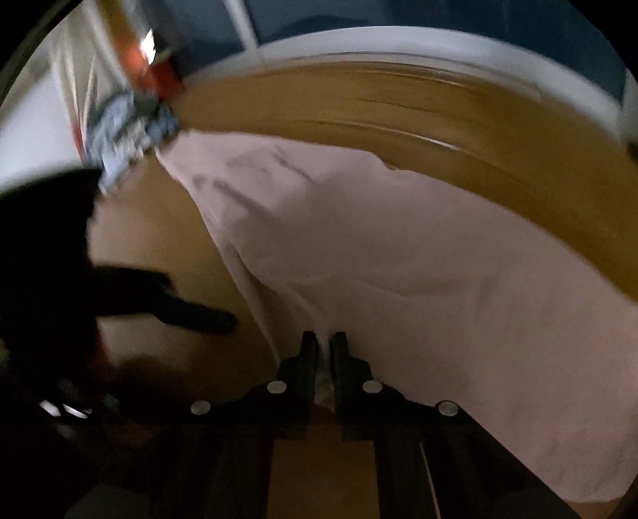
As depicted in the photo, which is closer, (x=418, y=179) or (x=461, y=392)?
(x=461, y=392)

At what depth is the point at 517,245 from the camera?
0.17 metres

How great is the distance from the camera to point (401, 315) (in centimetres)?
18.6

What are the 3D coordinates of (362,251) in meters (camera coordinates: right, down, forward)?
(0.040, -0.017, 0.220)

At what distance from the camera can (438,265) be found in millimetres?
190

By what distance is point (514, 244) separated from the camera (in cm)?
17.3

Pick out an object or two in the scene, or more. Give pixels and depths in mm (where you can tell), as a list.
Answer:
- pink garment (399, 248): 210 mm
- blue-grey patterned cloth (128, 132)

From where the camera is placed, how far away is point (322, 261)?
0.739ft

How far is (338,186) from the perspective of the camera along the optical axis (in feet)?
0.83

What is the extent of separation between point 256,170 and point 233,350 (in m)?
0.23

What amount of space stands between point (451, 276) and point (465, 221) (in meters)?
0.06

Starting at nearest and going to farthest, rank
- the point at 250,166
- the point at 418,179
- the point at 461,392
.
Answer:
the point at 461,392, the point at 418,179, the point at 250,166

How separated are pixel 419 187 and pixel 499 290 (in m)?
0.12

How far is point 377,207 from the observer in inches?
9.12

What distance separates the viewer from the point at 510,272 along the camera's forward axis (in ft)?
0.55

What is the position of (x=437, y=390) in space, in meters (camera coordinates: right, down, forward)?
(0.092, 0.092, 0.156)

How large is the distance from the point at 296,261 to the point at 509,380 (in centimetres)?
21.7
